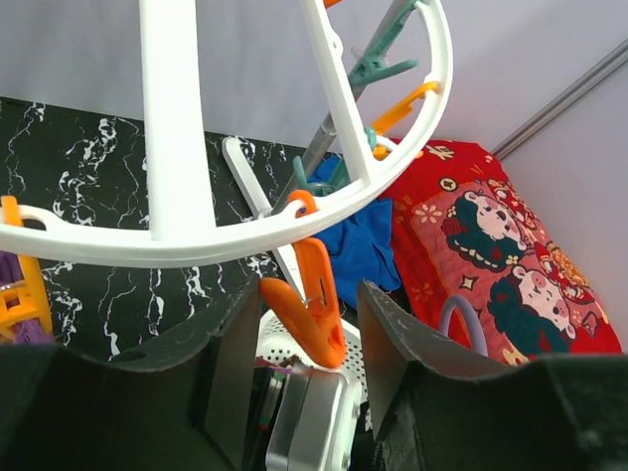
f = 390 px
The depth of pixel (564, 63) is 76.5 centimetres.
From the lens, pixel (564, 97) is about 83.9 centimetres away.
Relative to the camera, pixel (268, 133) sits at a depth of 77.3 centimetres.
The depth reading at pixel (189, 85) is 15.3 centimetres.
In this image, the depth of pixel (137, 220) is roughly 58.2 centimetres.
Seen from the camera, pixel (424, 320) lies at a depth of 69.6 centimetres.
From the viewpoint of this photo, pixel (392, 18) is 26.0 centimetres away.
